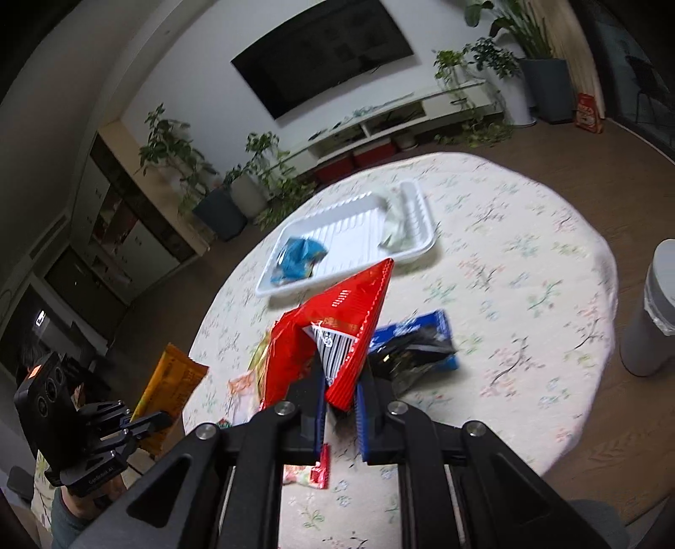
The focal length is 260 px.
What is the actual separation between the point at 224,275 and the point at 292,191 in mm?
840

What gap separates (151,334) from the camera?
6.934ft

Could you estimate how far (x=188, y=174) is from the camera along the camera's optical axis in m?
1.964

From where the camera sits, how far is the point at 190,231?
2.451m

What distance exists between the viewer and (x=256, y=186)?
1998mm

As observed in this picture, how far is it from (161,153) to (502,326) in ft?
8.121

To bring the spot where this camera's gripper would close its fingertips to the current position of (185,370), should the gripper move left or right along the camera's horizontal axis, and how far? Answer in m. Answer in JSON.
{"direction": "left", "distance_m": 0.123}

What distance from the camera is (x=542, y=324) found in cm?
16.1

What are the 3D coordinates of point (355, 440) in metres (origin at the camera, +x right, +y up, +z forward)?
(0.014, -0.123, 0.191)

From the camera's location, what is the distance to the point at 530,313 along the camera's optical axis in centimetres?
17.4

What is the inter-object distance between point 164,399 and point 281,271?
254mm

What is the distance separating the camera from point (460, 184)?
0.334m

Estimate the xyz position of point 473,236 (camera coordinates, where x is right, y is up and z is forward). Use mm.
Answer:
(154, 63, 261)

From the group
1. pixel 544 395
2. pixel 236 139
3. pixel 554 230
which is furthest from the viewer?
pixel 236 139

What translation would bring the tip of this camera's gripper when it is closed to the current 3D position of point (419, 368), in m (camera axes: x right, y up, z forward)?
(0.061, -0.022, 0.055)

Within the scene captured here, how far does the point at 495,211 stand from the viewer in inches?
10.44

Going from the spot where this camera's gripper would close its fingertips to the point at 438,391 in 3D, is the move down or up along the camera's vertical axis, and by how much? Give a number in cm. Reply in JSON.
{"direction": "down", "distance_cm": 4.2}

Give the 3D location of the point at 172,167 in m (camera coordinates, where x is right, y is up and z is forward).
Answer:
(-1.543, 1.169, 1.851)

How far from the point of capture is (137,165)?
72.54 inches

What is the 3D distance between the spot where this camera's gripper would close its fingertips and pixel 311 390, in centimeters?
5.1

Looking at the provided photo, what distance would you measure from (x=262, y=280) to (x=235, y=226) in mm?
2107

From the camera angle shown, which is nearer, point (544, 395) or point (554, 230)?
point (544, 395)

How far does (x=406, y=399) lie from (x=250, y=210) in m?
2.227

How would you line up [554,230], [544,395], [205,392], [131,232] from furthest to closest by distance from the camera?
1. [131,232]
2. [205,392]
3. [554,230]
4. [544,395]

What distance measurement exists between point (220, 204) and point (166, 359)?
7.345 ft

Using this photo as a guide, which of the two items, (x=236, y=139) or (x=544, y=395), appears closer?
(x=544, y=395)
